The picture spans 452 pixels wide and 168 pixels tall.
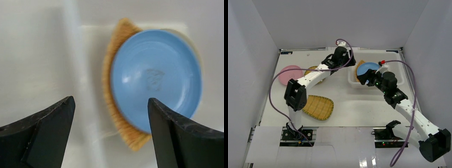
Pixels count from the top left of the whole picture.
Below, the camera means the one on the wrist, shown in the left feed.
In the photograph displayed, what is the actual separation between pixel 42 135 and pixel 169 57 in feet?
0.903

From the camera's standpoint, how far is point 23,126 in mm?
86

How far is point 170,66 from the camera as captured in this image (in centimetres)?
31.2

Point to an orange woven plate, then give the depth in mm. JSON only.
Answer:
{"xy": [111, 106], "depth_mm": 264}

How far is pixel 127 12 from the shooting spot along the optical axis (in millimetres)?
323

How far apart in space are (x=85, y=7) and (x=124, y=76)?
0.130m

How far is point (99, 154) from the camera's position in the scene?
0.752ft

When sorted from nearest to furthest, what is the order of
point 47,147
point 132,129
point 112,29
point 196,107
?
point 47,147 → point 132,129 → point 196,107 → point 112,29

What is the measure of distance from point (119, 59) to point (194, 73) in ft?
0.513

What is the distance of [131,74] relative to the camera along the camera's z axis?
0.288 m

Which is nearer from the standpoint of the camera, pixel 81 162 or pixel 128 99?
pixel 128 99

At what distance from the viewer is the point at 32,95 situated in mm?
294

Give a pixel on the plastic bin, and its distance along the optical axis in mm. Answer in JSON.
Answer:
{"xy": [74, 63], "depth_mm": 223}

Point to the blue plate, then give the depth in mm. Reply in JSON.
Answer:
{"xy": [155, 78], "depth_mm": 304}

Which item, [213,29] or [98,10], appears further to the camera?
[213,29]

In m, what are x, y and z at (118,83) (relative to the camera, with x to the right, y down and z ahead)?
(0.011, -0.001, 0.274)

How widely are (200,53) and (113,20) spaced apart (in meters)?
0.269

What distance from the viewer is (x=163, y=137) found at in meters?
0.098

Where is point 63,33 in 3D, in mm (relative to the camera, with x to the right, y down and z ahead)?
(-94, -98, 324)

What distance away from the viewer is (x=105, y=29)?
358 millimetres
